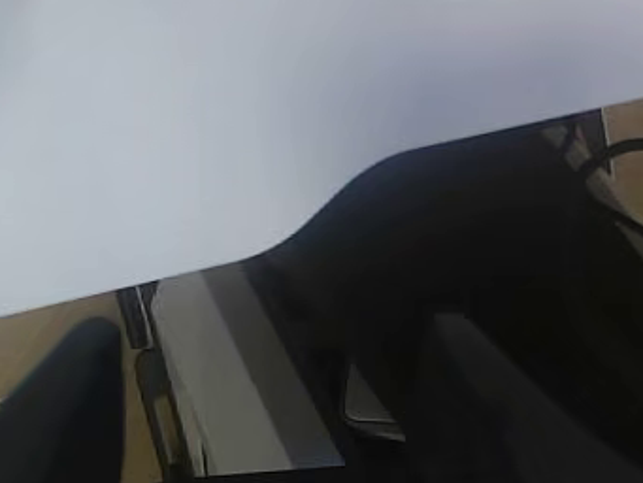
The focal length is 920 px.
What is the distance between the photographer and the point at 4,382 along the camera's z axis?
116.3 centimetres

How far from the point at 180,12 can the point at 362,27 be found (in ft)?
0.196

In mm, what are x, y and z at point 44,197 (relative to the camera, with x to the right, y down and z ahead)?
(-87, -14, 288)

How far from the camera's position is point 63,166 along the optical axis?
0.286 metres

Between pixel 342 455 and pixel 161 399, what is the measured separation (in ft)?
1.547

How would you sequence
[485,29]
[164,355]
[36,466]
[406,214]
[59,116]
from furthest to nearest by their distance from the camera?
[164,355], [406,214], [485,29], [59,116], [36,466]

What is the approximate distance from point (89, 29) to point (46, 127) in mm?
34

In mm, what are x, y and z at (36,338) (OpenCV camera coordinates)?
(-354, 121, 1154)

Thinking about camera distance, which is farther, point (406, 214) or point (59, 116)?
point (406, 214)

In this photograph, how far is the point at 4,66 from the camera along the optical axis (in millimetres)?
273

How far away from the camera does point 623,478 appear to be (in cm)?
8.6

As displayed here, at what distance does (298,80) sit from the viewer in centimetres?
29.7

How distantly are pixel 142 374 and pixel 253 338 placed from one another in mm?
358

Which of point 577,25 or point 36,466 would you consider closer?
point 36,466

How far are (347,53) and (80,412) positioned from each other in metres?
0.220

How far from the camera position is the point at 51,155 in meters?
0.285

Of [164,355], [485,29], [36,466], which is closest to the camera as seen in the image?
[36,466]

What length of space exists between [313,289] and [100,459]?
516 millimetres

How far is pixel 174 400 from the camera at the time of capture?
1.071 meters

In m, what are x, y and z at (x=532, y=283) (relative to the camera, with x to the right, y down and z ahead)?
(0.122, 0.024, 0.556)

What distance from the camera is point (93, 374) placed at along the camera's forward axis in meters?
0.102

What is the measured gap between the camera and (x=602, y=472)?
0.086 meters

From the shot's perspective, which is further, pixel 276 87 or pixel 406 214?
pixel 406 214
